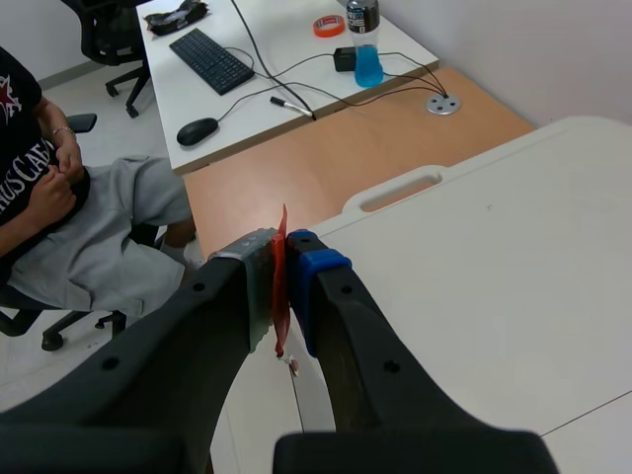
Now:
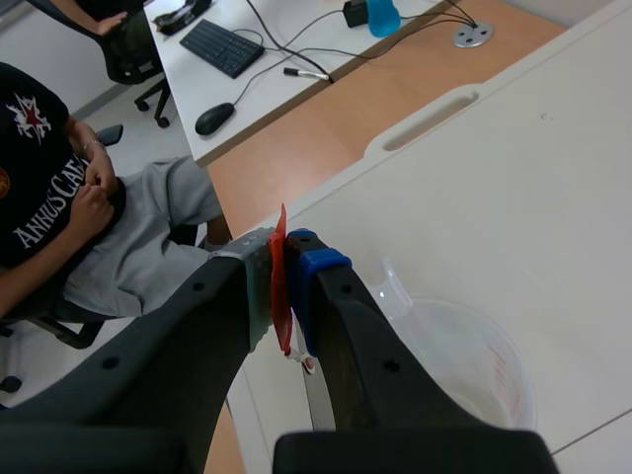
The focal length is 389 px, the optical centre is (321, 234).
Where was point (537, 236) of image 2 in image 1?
[472, 306]
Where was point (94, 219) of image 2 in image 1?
[54, 207]
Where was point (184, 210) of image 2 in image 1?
[148, 211]
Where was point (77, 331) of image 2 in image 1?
[12, 316]
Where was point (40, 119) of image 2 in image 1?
[12, 99]
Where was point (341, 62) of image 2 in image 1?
[325, 102]
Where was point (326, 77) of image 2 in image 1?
[309, 114]
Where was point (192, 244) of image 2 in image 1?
[150, 245]
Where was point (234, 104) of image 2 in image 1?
[218, 120]
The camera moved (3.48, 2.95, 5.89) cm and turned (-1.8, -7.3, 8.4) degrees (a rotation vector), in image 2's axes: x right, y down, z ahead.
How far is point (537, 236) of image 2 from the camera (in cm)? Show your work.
Match in image 1: (472, 306)
Lens distortion: small
With the camera's turn undone = (472, 306) rotated by (1.8, 7.3, -8.4) degrees = (540, 270)
Disparity in y = 270 - 236 = 34 px
Pixels from centre = 270 - 234 = 36 px
Depth = (focal length * move down - pixels from centre * move ahead) / disparity = (389 * 2.95 - 36 * 5.89) / 34 = (1147.55 - 212.04) / 34 = 935.51 / 34 = 27.5 cm
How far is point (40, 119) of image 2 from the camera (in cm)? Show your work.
Match in image 1: (12, 99)
Lens distortion: small
With the camera's turn undone = (12, 99) rotated by (1.8, 7.3, -8.4) degrees = (68, 137)
Disparity in x = 68 - 40 = 28 px
Pixels from centre = 68 - 321 = -253 px
Depth = (focal length * move right - pixels from centre * move ahead) / disparity = (389 * 3.48 - (-253) * 5.89) / 28 = (1353.72 - (-1490.17)) / 28 = 2843.89 / 28 = 101.6 cm
